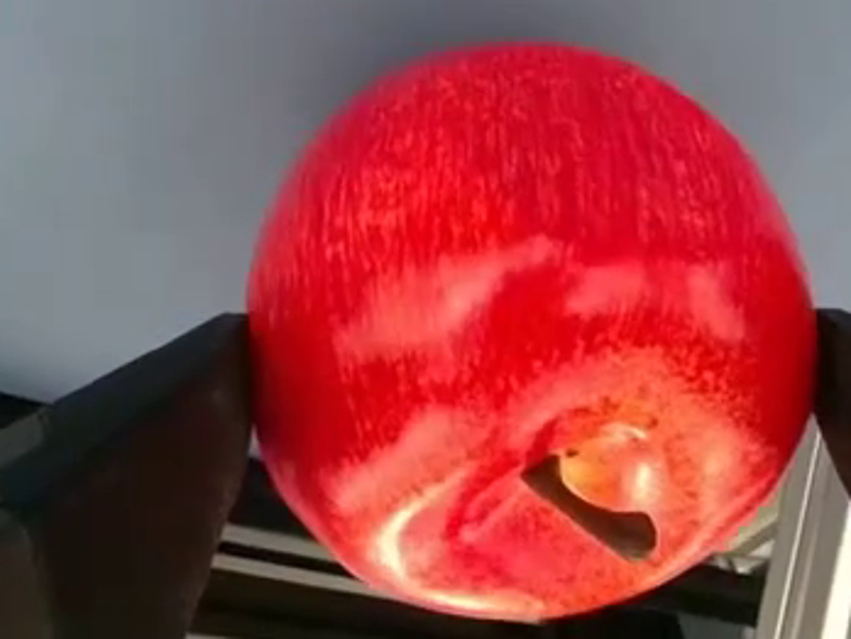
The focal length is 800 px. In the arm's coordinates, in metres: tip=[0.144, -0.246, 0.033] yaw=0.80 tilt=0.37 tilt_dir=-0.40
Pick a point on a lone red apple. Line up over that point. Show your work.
Lone red apple: pixel (534, 331)
Where the gripper would land: (524, 349)
Offset right in the picture ≈ -0.004 m
Offset up in the picture ≈ 0.026 m
Picture right, in the arm's axes = (cos(yaw), sin(yaw)) = (cos(0.80), sin(0.80)) = (0.697, 0.717)
Picture up, in the arm's axes = (-sin(yaw), cos(yaw)) = (-0.717, 0.697)
Move = offset right × picture right + offset up × picture up = -0.004 × (0.697, 0.717) + 0.026 × (-0.717, 0.697) = (-0.021, 0.015) m
New position = tip + move = (0.144, -0.246) + (-0.021, 0.015) = (0.123, -0.231) m
Distance to move = √((-0.021)² + 0.015²) = 0.026 m
Lined up already (within 0.02 m)? 0.026 ≥ 0.02, so no
